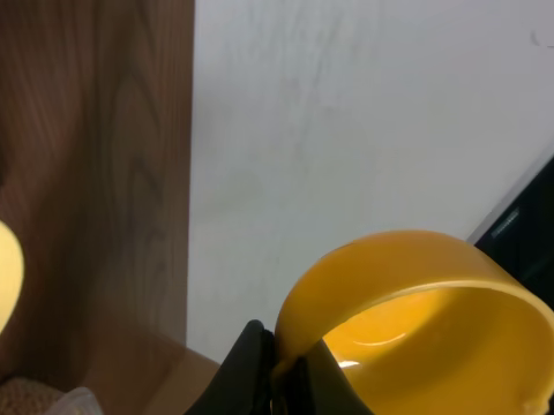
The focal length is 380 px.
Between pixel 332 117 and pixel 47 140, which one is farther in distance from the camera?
pixel 332 117

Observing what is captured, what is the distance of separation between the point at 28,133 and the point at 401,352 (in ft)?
0.889

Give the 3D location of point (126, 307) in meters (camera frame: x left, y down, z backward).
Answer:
(0.214, 0.142, -0.533)

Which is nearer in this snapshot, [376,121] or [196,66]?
[376,121]

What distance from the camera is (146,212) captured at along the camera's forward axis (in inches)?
18.31

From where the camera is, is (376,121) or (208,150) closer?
(376,121)

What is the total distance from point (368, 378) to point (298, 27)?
1.027 feet

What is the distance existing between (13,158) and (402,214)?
37.3cm

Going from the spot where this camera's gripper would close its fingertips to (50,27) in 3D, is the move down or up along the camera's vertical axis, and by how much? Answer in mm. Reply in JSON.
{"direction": "up", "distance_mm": 149}

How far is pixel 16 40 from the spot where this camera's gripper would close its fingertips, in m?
0.241

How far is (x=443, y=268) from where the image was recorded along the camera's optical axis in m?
0.075

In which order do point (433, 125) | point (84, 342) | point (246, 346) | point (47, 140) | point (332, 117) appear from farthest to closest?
point (84, 342) → point (332, 117) → point (433, 125) → point (47, 140) → point (246, 346)

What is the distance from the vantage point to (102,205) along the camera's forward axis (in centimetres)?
37.5

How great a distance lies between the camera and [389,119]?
0.364 m

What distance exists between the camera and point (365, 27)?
0.320 meters

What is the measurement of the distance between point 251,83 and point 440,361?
34.7 cm

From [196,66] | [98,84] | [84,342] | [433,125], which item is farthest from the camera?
[84,342]

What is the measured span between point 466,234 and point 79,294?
43.2cm

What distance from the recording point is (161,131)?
0.415m

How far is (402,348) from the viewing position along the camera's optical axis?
126mm

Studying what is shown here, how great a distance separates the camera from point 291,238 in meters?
0.535

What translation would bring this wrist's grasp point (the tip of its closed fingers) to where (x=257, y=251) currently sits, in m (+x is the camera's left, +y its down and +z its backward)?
(0.030, 0.036, -0.492)

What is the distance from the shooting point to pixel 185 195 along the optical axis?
21.81 inches

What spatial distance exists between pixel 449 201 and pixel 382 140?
100mm

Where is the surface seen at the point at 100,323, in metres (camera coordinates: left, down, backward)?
(0.227, 0.150, -0.484)

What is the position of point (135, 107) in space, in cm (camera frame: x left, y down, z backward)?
(13.3, -9.4, -35.5)

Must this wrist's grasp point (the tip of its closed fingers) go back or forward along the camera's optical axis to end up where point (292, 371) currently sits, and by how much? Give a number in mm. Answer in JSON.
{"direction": "back", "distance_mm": 18}
